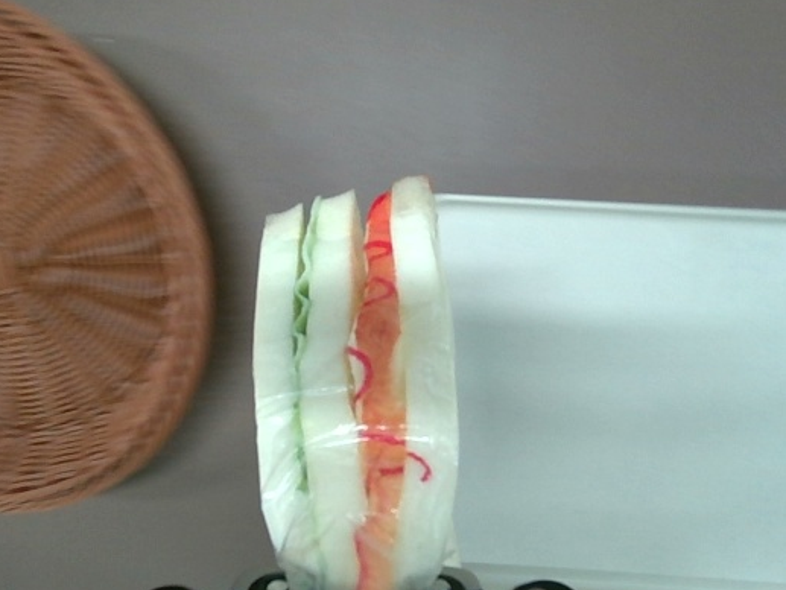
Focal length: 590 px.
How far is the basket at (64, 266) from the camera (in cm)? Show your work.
Physical size: about 26.1 cm
Edge pixels: (65, 37), (65, 504)
Size in pixels = 504 - 37 = 467 px
Distance from the camera = focal length * physical size / size in pixels = 590 * 26.1 / 467 = 33.0 cm
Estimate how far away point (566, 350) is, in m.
0.370
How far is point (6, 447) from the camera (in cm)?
38.3
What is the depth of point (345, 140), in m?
0.350
